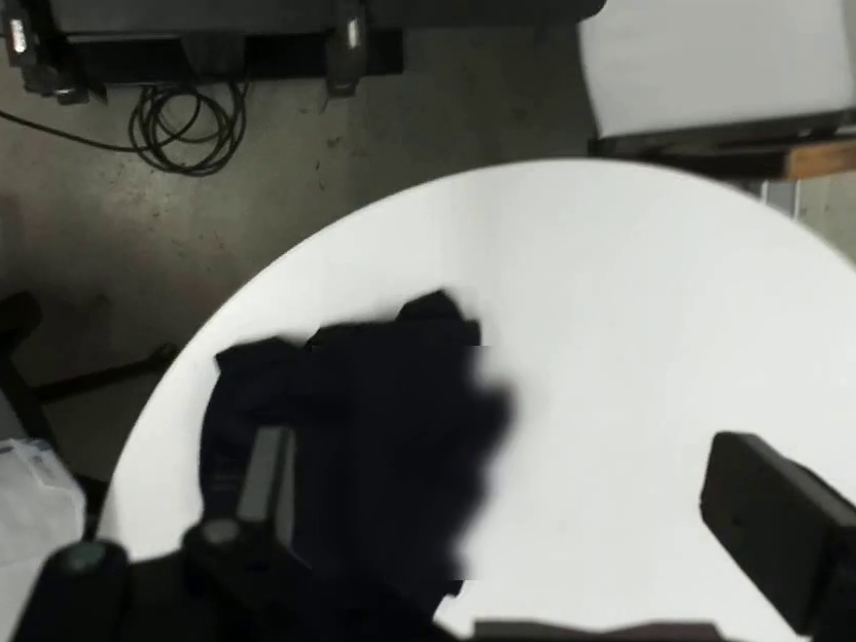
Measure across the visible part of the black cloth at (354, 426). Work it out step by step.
Actual span ≈ 23.6 cm
Edges: (216, 386), (482, 464)
Span in the image = √((482 - 216)² + (464 - 386)²) = 277 px
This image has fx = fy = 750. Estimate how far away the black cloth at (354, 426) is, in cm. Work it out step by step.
Distance = focal length × actual span / span in the image = 750 × 23.6 / 277 = 63.9 cm
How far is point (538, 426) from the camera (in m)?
0.711
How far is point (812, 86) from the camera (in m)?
1.003
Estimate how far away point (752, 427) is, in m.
0.731
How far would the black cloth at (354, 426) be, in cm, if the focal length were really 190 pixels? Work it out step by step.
Distance = focal length × actual span / span in the image = 190 × 23.6 / 277 = 16.2 cm
